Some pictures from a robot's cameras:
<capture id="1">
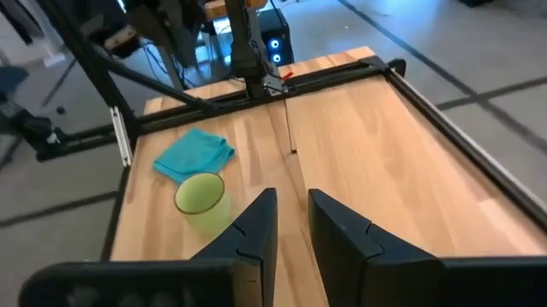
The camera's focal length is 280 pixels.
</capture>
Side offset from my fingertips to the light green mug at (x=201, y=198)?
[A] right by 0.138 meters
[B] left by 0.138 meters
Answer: [B] left by 0.138 meters
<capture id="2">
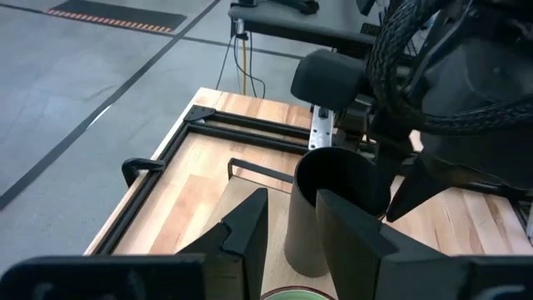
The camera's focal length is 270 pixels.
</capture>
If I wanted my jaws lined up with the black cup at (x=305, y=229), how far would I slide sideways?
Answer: right by 0.019 meters
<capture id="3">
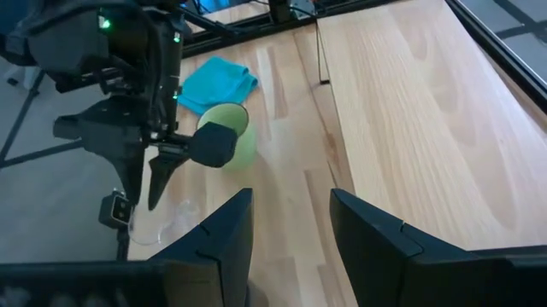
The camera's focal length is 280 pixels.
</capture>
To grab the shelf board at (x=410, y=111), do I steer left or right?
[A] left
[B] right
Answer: [B] right
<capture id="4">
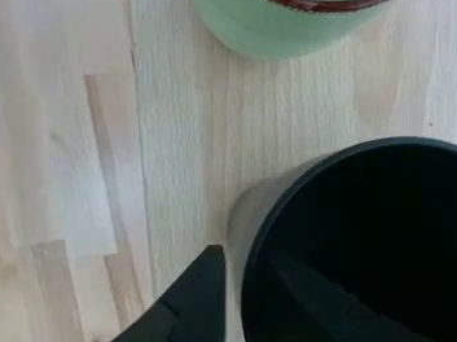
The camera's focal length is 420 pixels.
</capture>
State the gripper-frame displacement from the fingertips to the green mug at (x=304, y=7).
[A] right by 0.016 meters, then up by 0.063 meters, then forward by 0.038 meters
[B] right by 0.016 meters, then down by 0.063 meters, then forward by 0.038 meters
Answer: [A] right by 0.016 meters, then up by 0.063 meters, then forward by 0.038 meters
